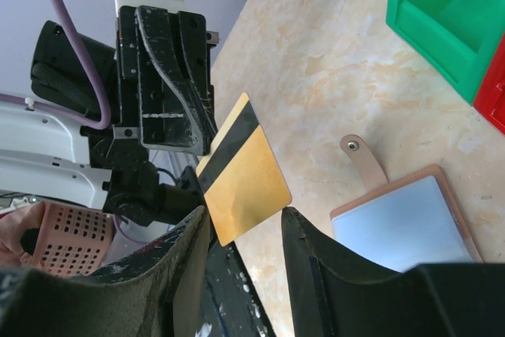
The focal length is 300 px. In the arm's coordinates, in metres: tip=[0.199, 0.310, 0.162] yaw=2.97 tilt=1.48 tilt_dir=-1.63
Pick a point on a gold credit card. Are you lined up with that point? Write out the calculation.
Gold credit card: at (240, 177)
Going straight down, the gripper lands at: (248, 212)
Gap right in the image ≈ 0.003 m
Gap up in the image ≈ 0.016 m
Image right, in the arm's axes = (cos(yaw), sin(yaw)) = (cos(2.97), sin(2.97)) = (-0.985, 0.171)
Image up, in the arm's axes = (-sin(yaw), cos(yaw)) = (-0.171, -0.985)
Move = gap right × image right + gap up × image up = 0.003 × (-0.985, 0.171) + 0.016 × (-0.171, -0.985) = (-0.006, -0.015) m
New position = tip + move = (0.199, 0.310) + (-0.006, -0.015) = (0.193, 0.295) m
Length of the move = √((-0.006)² + (-0.015)²) = 0.016 m
Lined up (within 0.02 m)? 0.016 < 0.02, so yes
